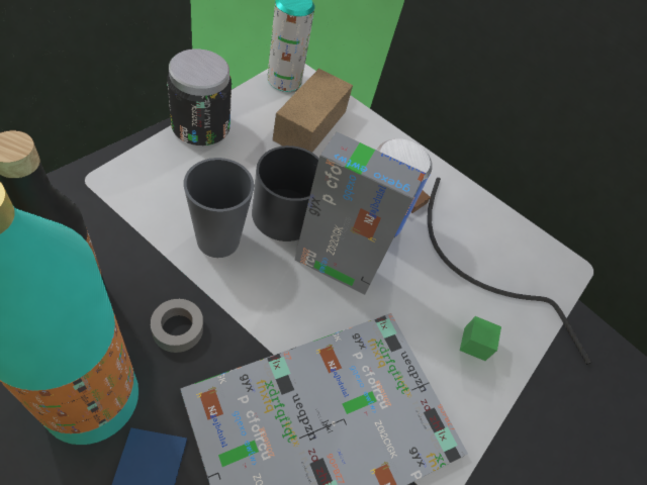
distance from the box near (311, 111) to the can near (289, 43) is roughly 103 mm
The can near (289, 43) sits 726 mm from the camera.
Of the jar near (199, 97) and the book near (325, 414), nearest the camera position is the book.
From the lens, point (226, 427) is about 507 mm away.
